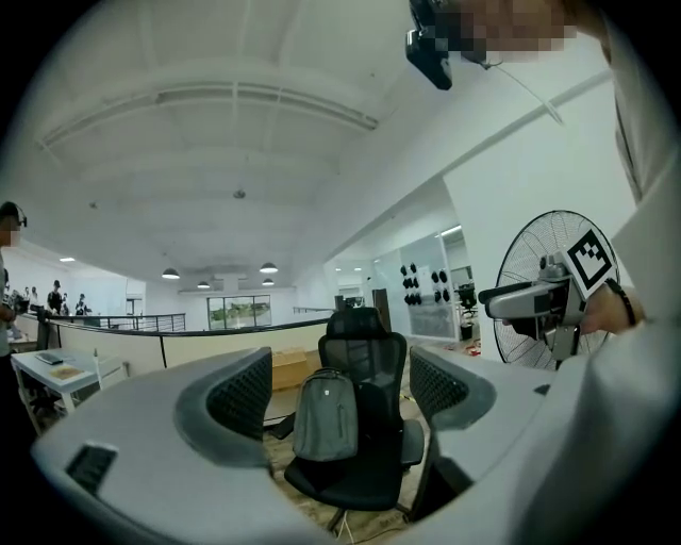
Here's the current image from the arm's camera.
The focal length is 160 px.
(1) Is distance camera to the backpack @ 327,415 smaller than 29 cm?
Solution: no
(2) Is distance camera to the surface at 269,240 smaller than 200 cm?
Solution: no
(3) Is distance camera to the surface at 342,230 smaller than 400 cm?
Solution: yes
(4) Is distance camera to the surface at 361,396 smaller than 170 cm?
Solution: yes
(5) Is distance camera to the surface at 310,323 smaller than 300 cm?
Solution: yes
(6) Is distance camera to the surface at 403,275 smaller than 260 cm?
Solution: no
